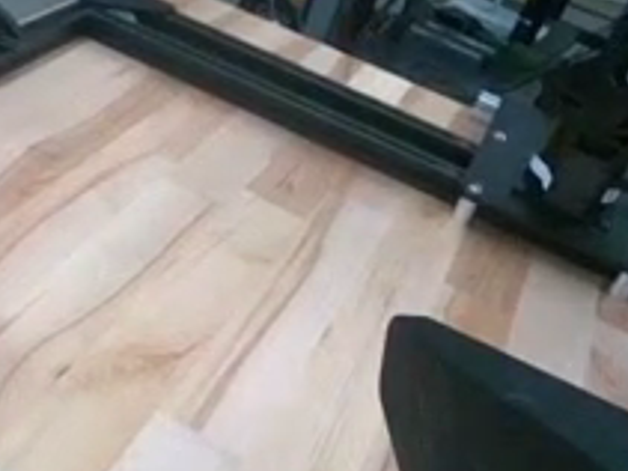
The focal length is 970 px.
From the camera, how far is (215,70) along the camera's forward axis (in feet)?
2.385

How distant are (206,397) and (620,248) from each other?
0.336 meters

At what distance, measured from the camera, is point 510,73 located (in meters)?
2.918

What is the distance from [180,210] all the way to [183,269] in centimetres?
5.9

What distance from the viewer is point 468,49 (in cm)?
297.8

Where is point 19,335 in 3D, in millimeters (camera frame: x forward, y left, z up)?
(436, 137, -47)

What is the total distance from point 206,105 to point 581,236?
263mm

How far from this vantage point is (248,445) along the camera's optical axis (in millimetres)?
438

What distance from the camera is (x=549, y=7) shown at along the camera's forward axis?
3218 mm

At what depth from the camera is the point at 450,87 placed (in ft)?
8.799

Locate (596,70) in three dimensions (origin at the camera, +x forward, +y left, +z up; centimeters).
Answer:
(65.0, -16.8, 10.4)

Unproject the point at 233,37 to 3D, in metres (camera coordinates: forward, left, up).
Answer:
(0.784, 0.067, 0.161)

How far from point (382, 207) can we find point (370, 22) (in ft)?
7.041

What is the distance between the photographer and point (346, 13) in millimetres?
2219

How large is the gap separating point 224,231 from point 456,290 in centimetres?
14.4

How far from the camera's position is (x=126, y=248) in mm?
524

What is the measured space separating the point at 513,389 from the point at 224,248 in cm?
47.2

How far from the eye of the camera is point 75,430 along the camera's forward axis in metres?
0.405
